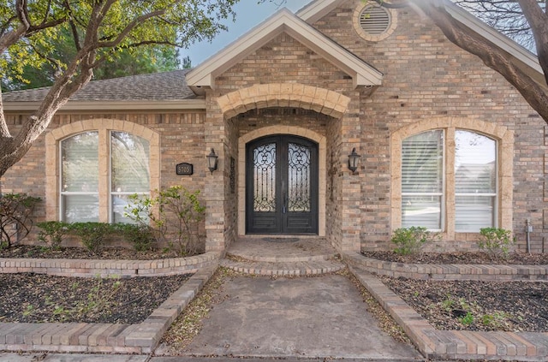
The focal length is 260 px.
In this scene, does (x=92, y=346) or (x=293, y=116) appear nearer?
(x=92, y=346)

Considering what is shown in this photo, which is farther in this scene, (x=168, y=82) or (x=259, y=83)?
(x=168, y=82)

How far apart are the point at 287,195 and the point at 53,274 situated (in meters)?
4.78

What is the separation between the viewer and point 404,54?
5402 mm

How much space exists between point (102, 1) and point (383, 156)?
585 centimetres

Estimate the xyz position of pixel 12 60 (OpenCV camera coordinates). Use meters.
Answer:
(-6.23, -2.88, 6.14)

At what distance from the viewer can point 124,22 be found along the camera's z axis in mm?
5582

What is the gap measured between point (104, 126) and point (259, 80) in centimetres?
350

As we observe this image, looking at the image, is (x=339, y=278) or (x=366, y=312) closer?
(x=366, y=312)

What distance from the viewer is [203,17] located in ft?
19.3

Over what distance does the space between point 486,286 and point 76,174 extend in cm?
799

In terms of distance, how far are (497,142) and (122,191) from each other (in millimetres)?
8074

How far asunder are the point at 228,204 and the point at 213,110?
189 centimetres

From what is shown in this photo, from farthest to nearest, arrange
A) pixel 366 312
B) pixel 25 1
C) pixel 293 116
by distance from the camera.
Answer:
pixel 293 116 → pixel 25 1 → pixel 366 312

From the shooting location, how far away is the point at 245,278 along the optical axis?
14.0ft

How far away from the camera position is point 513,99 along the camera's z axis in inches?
206

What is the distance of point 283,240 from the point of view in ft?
20.4

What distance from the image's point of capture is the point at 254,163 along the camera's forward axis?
665 centimetres

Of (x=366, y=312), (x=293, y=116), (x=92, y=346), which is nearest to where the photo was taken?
(x=92, y=346)

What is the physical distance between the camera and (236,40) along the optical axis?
4586 millimetres

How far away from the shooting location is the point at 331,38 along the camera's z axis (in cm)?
554

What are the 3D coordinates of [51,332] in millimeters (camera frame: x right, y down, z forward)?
(-2201, 1501, 2553)

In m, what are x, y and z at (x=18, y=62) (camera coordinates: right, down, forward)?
(-5.83, -2.71, 5.88)
